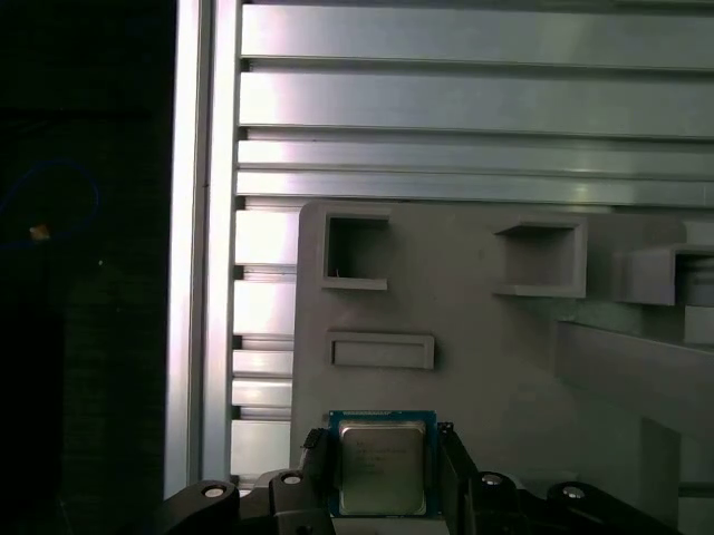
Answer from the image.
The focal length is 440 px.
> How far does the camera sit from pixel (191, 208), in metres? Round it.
0.25 m
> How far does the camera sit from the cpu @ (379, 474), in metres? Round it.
0.15 m
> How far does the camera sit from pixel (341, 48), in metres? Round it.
0.25 m
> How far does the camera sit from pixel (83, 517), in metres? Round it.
1.09 m
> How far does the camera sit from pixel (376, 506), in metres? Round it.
0.15 m
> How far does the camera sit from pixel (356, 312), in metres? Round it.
0.24 m
